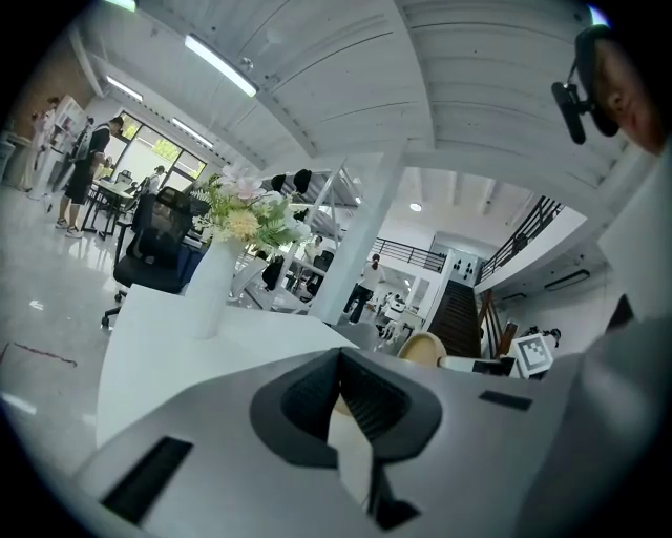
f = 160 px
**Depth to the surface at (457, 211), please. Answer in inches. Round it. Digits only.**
223

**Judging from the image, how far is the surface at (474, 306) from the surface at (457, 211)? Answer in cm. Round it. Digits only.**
415

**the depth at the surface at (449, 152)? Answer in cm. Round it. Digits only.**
120

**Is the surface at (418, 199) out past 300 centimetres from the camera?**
yes

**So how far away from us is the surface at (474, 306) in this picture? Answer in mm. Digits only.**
3962

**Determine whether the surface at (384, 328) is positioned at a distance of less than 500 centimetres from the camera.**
yes

